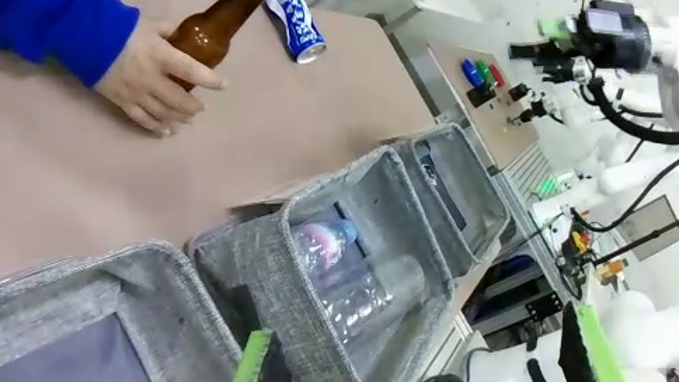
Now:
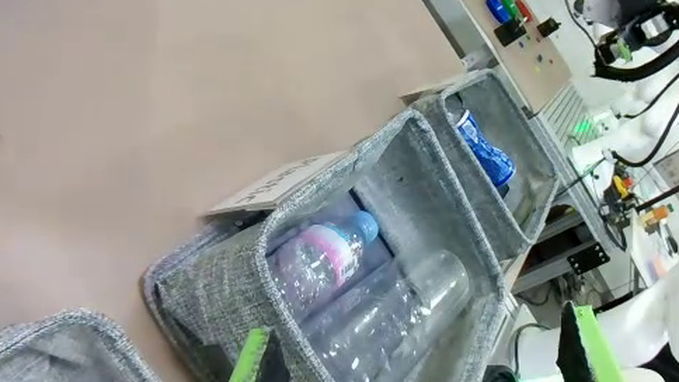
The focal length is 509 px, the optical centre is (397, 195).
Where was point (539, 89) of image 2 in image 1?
[506, 148]
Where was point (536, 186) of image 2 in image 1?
[489, 224]
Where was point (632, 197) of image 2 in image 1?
[589, 252]
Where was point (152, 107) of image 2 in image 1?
[195, 125]
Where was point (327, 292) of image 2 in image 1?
[317, 272]
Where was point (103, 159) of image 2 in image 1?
[161, 157]
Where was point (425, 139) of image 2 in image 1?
[396, 169]
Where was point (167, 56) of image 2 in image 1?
[206, 89]
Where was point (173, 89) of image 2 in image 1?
[209, 114]
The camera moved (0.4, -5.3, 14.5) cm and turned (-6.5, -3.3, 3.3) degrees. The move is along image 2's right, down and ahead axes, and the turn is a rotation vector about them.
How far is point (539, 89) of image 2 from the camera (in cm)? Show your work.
Same point in image 1: (506, 148)
Lens distortion: small
With the camera's turn undone = (506, 148) rotated by (6.5, 3.3, -3.3) degrees = (535, 80)
Disparity in y = 80 - 89 = -9 px, too small to triangulate
Depth by eye ≈ 197.8 cm
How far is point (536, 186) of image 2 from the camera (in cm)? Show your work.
Same point in image 1: (489, 224)
Lens distortion: small
With the camera's turn undone = (489, 224) rotated by (6.5, 3.3, -3.3) degrees = (520, 160)
Disparity in y = 160 - 186 = -26 px
Pixels from centre = 160 - 195 = -35 px
Depth = (focal length * move down - pixels from centre * move ahead) / disparity = (509 * (-5.3) - (-35) * 14.5) / (-26) = (-2697.7 - (-507.5)) / (-26) = -2190.2 / (-26) = 84.2 cm
